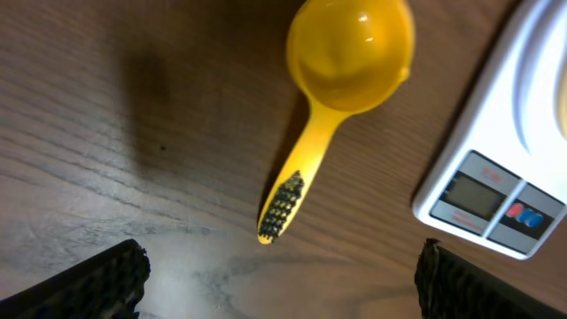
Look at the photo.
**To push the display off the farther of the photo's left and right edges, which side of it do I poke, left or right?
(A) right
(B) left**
A

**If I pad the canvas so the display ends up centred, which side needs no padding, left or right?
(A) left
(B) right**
A

